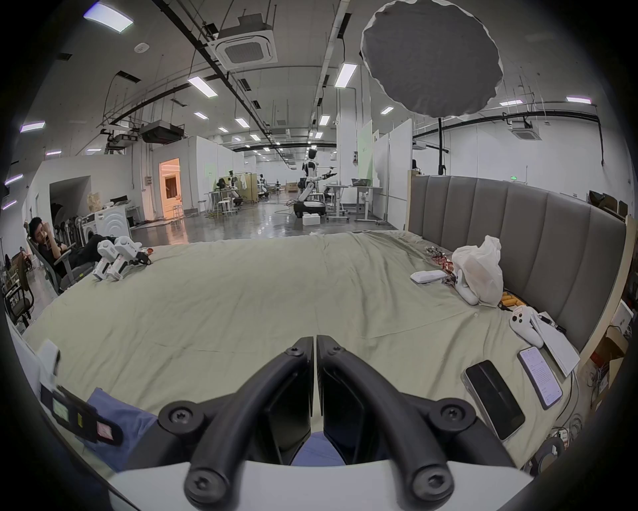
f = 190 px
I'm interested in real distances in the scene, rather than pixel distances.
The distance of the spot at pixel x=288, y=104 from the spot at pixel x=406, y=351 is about 8.28 m.
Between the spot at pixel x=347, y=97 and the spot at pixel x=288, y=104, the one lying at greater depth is the spot at pixel x=288, y=104.
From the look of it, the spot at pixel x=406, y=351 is 0.30 m from the camera.
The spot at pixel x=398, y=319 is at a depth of 0.39 m.
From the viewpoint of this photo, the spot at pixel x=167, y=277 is 0.56 m away.
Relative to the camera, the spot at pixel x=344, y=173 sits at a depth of 5.36 m.
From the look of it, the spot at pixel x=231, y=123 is 5.73 m from the camera.
